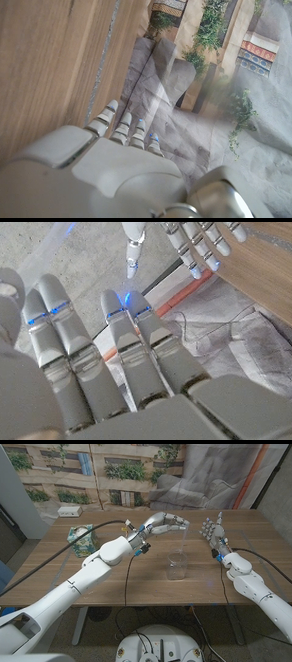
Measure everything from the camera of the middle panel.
Query: does point (182, 234) sit closer to the lens than point (189, 284) does
Result: yes
Query: At what distance from the camera does point (291, 396) appear, in centimeters? Digits only.
Result: 56.2
Query: Which one's further back, point (105, 330) or point (207, 301)?
Result: point (105, 330)
Query: So how far away from us is point (267, 380) in this picture, in centimeters? Digits only.
Result: 59.6
Query: Is point (185, 281) out past 170 centimeters from the camera?
Result: no
Query: Between point (185, 281) and point (207, 301), what's the distance, in centimeters? Digits only.
Result: 13.6
